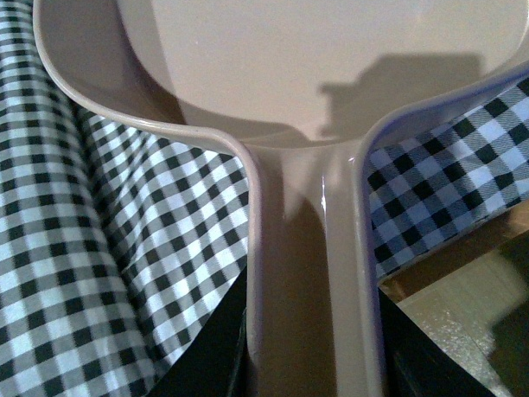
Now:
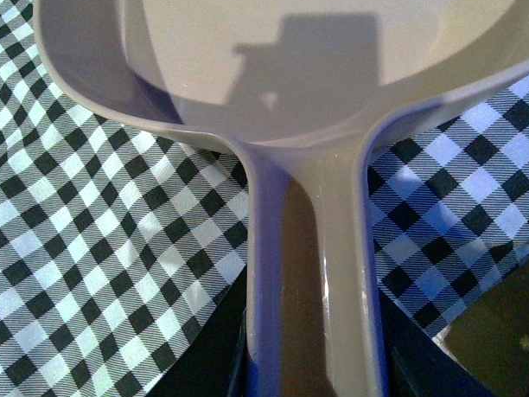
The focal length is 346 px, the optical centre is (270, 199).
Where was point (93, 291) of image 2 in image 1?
[217, 179]
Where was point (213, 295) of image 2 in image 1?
hidden
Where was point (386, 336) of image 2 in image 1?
on the gripper
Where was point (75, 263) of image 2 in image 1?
[208, 162]
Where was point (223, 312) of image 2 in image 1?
on the gripper
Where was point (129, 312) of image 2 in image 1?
[239, 193]
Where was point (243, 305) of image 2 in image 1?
on the gripper
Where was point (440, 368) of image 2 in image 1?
on the gripper
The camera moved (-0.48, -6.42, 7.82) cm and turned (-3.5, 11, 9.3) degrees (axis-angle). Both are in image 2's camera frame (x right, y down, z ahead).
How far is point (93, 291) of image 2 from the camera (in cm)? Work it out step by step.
In image 1: (217, 179)
Lens distortion: small
With the camera's turn undone = (217, 179) rotated by (3.5, -11, -9.3) degrees = (141, 171)
Parallax in y = 171 - 291 = -120 px
Pixels from centre = 171 - 199 = -28 px
Depth = (focal length * move down - pixels from centre * move ahead) / parallax = (346 * (-6.42) - (-28) * 7.82) / (-120) = (-2221.32 - (-218.96)) / (-120) = -2002.36 / (-120) = 16.7 cm
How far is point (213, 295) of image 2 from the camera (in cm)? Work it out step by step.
In image 1: hidden, so can't triangulate
Depth ~ 14.9 cm
